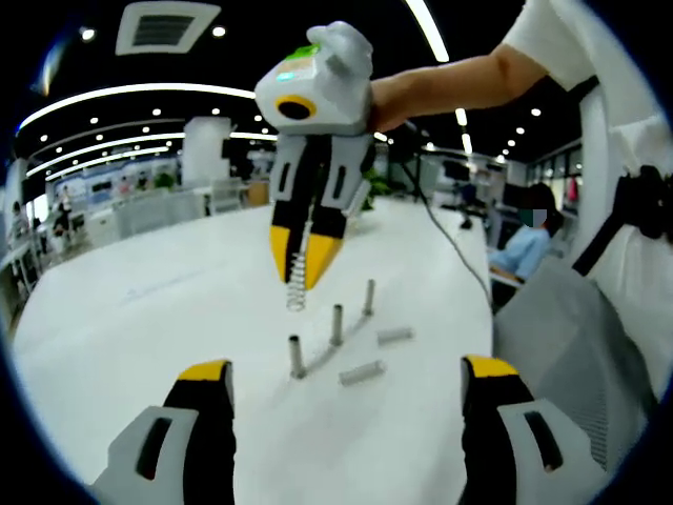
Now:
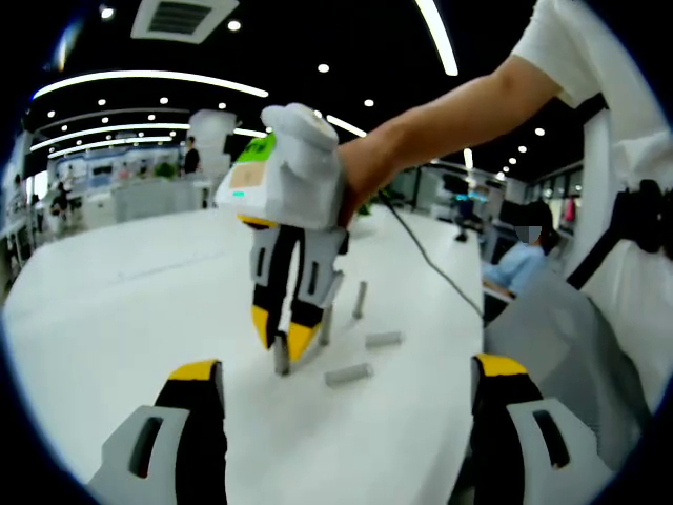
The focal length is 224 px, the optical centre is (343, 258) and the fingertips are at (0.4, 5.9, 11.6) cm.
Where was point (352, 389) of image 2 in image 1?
[365, 387]
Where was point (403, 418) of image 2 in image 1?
[416, 412]
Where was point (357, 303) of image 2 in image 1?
[366, 301]
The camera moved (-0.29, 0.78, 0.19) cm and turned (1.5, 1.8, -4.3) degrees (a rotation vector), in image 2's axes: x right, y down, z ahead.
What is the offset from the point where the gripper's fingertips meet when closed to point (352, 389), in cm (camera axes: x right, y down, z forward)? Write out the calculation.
In image 1: (365, 387)
Lens distortion: too large to triangulate
Depth ≈ 20.9 cm
Right of the camera ≈ 1.0 cm
Down from the camera ≈ 13.9 cm
Offset = (right, down, depth) - fingertips = (1.0, 13.9, 20.9) - (0.4, 5.9, 11.6) = (0.6, 8.0, 9.3) cm
Between the fingers? no
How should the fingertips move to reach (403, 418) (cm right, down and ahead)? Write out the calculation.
In image 1: (416, 412)
Lens distortion: too large to triangulate
Depth ≈ 17.5 cm
Right of the camera ≈ 5.9 cm
Down from the camera ≈ 15.9 cm
Offset = (right, down, depth) - fingertips = (5.9, 15.9, 17.5) - (0.4, 5.9, 11.6) = (5.5, 10.0, 5.9) cm
Between the fingers? no
